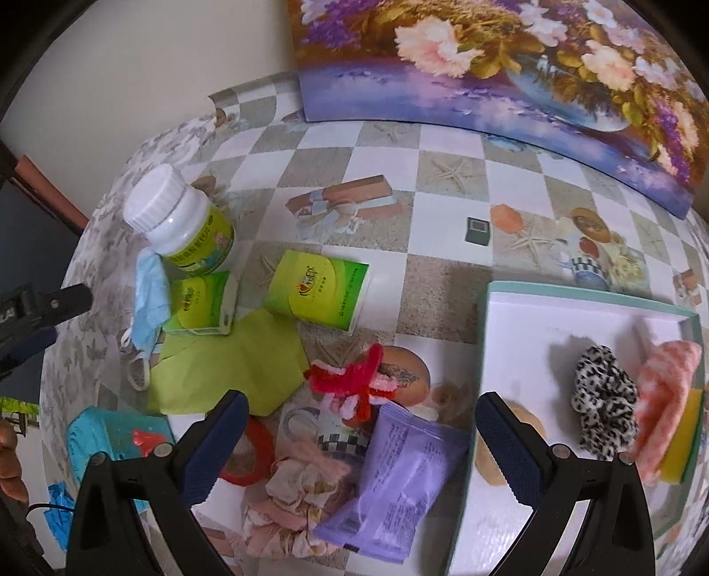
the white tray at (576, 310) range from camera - 16.2 centimeters
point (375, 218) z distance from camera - 21.3 centimeters
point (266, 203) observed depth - 23.7 centimeters
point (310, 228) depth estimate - 21.9 centimeters
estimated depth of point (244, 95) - 28.0 centimeters
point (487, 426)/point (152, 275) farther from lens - point (152, 275)
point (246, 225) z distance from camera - 23.2 centimeters
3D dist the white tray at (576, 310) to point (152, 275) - 32.5 centimeters
